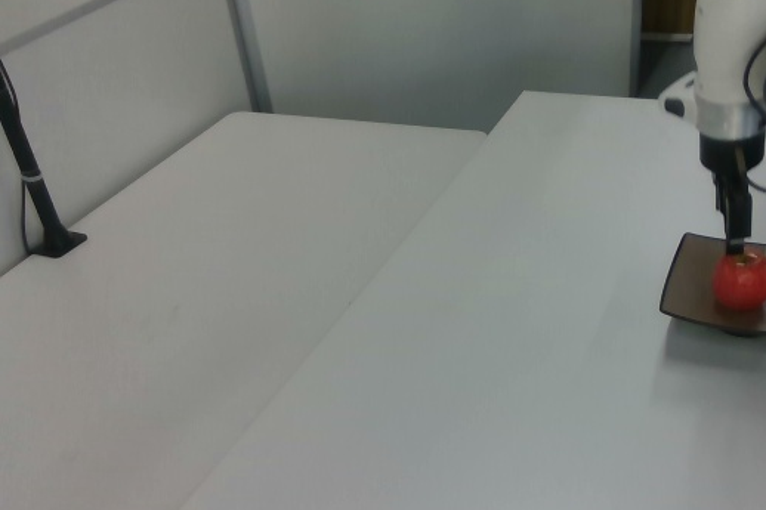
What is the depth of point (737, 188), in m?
1.08
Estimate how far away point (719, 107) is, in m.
1.00
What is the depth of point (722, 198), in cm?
110.5
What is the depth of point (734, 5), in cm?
91.9
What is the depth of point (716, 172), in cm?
107.7
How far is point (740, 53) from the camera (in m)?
0.95
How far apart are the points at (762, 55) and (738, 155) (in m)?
0.13
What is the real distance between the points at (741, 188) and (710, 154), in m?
0.06
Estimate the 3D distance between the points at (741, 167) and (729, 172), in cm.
1.4
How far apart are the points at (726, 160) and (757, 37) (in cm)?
15.7
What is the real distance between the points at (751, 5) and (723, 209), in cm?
26.3
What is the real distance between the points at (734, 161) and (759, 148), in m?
0.03
